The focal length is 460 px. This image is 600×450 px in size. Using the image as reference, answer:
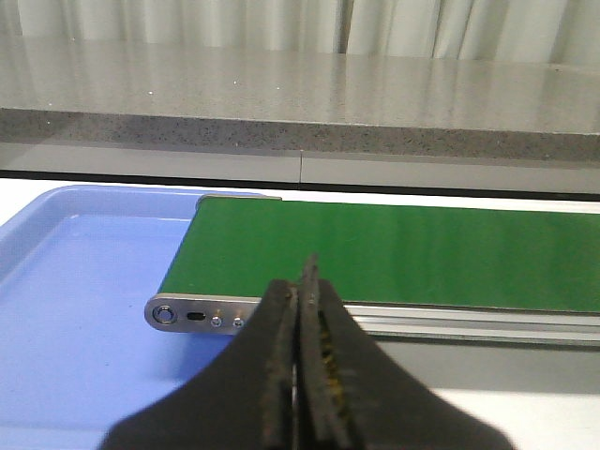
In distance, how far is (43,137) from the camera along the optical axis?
0.59 meters

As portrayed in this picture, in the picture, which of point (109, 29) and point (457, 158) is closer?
point (457, 158)

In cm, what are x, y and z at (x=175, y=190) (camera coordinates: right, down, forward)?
(-14.2, -1.5, 52.3)

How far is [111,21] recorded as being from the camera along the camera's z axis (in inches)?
39.50

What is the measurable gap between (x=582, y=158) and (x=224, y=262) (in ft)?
1.69

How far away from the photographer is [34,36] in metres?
1.03

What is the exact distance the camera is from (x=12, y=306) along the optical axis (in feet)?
1.25

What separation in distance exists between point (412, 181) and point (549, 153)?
176 mm

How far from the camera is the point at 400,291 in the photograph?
1.037 ft

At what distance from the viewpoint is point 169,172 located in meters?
0.62

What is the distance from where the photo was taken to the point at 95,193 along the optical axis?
20.25 inches

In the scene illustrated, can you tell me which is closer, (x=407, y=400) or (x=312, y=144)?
(x=407, y=400)

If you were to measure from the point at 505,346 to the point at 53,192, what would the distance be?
1.536 ft

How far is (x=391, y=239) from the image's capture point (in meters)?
0.38

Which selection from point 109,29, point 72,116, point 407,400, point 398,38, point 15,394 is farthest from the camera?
point 398,38

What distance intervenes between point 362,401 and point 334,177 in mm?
561

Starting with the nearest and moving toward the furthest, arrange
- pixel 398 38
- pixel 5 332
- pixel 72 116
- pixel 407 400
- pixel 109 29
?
pixel 407 400
pixel 5 332
pixel 72 116
pixel 109 29
pixel 398 38

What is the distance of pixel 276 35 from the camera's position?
3.484 feet

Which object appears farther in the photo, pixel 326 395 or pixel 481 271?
pixel 481 271

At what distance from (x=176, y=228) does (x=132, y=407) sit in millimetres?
234

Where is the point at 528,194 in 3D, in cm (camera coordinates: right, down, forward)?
(31.4, -1.3, 64.0)

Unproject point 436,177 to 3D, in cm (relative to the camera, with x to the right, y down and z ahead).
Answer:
(18.4, -3.6, 62.5)

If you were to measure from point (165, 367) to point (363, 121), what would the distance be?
0.39 meters
